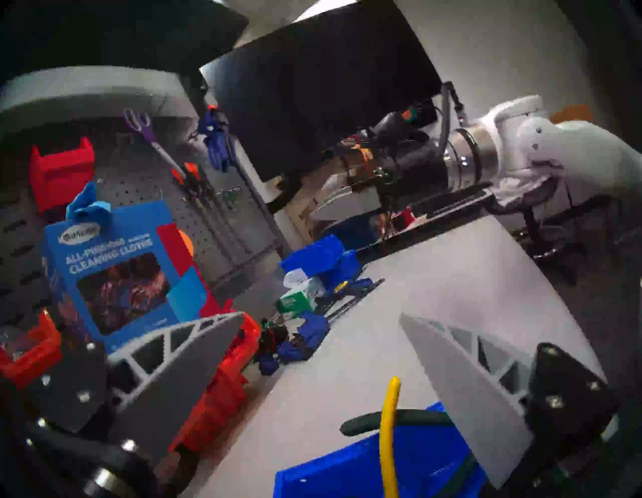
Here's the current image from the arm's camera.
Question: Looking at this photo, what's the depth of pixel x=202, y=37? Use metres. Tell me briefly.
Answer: I'd estimate 0.608 m.

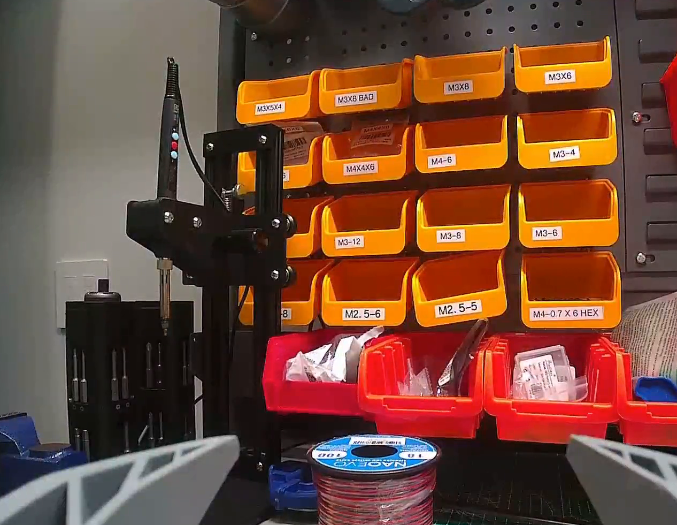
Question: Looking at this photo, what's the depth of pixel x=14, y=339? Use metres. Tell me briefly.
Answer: I'd estimate 0.987 m.

